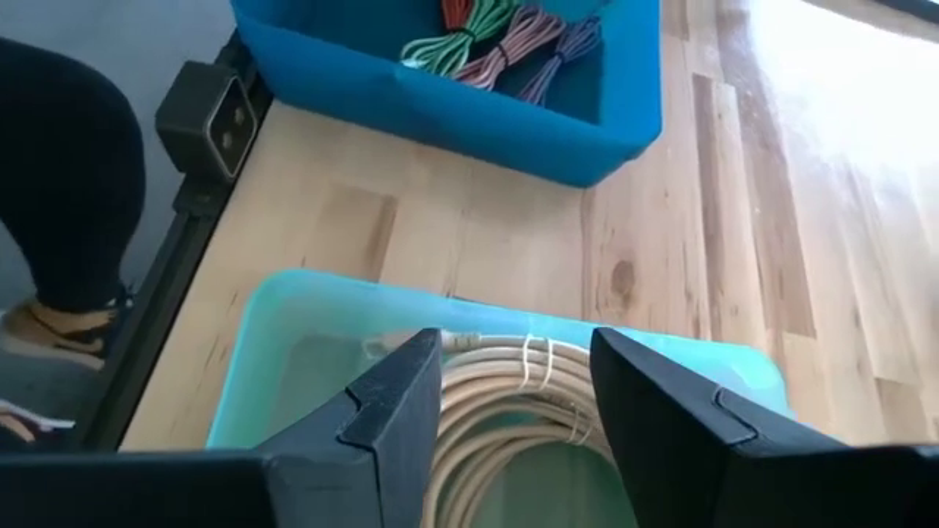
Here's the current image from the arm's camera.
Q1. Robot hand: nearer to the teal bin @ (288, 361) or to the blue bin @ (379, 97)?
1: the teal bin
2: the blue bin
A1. 1

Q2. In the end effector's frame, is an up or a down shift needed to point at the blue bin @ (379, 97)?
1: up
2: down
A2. 1

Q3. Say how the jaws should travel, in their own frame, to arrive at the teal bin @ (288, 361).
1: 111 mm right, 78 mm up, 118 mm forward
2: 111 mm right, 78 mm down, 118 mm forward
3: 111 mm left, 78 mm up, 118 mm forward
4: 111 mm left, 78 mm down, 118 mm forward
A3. 4

